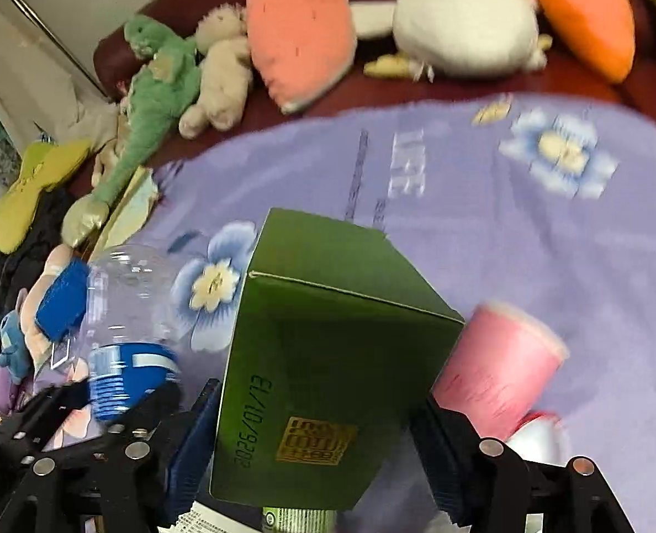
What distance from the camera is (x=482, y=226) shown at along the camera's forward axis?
0.284 m

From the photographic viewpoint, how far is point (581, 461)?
2.33 inches

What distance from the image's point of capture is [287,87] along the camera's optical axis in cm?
66.2

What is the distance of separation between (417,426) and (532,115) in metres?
0.405

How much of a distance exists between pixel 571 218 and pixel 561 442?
197mm

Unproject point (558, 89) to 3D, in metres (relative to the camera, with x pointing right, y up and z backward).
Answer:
(0.390, 0.310, -0.420)

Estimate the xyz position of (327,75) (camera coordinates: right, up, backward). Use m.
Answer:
(0.003, 0.415, -0.654)

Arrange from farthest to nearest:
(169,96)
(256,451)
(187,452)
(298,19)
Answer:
(169,96)
(298,19)
(256,451)
(187,452)

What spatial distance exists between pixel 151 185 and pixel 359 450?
60.2 centimetres

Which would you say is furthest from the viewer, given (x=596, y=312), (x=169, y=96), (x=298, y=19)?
(x=169, y=96)

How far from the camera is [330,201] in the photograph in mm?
370

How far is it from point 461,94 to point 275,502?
1.854 feet

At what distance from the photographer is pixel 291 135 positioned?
1.536 feet

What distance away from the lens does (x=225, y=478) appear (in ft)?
0.312

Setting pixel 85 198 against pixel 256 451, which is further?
pixel 85 198

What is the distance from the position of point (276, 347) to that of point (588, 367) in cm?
23.4

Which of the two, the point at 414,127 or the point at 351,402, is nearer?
the point at 351,402

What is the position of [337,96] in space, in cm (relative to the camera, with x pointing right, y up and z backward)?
(2.2, 35.1, -63.8)

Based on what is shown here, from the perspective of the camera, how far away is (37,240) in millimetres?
669

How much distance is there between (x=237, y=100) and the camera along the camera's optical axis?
2.284ft

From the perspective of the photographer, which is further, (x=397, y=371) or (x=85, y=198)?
(x=85, y=198)

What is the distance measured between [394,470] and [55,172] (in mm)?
1168

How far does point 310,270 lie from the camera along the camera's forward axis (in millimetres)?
84
